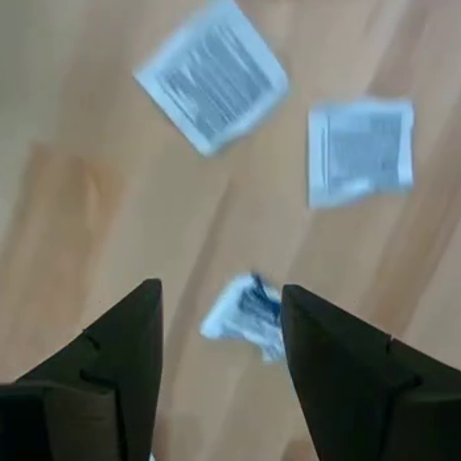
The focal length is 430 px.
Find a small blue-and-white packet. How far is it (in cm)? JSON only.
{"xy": [245, 317], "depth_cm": 22.1}
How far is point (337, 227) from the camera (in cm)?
21.5
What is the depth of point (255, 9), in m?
0.182
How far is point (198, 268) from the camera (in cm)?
21.1
